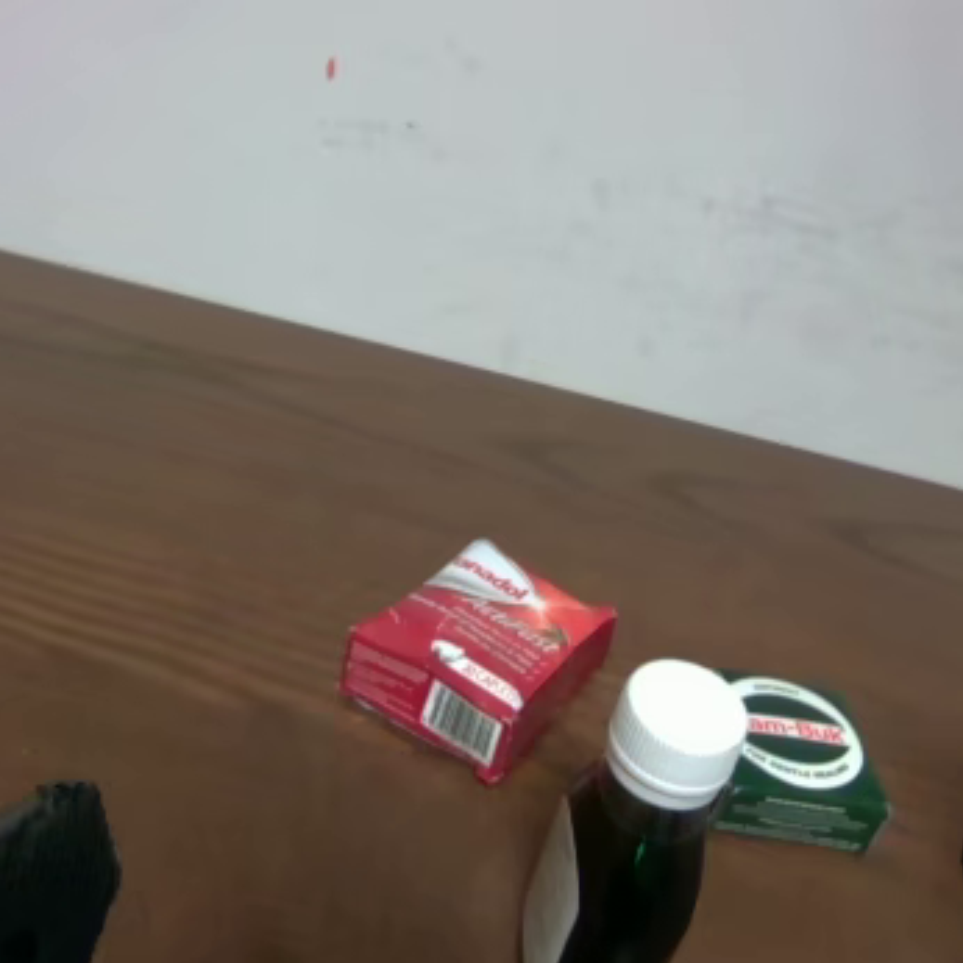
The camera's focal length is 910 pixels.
Input: If you stood in front of the camera looking at it, would the white cap seen at (683, 713) be on your left?
(a) no (b) yes
Output: b
Input: If a divider were set up midway between the green packet seen at (805, 791) and the bottle seen at (619, 864), which compartment would the green packet seen at (805, 791) end up in, from the camera's view: right or left?
(a) right (b) left
Output: a
Input: Which direction, left or right, is a sideways-moving arm going if it passes over the bottle seen at (619, 864) before the green packet seen at (805, 791)?
(a) left (b) right
Output: b
